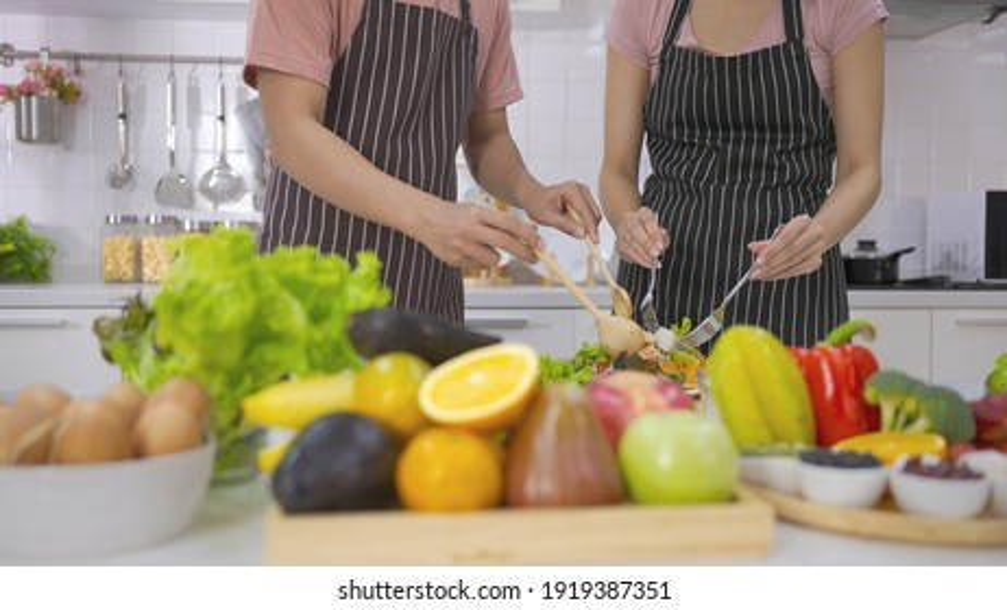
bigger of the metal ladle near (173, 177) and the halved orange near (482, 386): The metal ladle
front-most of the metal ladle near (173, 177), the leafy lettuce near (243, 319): The leafy lettuce
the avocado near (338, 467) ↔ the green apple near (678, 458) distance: 0.222 meters
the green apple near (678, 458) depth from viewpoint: 1.064 meters
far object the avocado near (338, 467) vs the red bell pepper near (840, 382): The red bell pepper
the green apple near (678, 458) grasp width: 0.078 meters
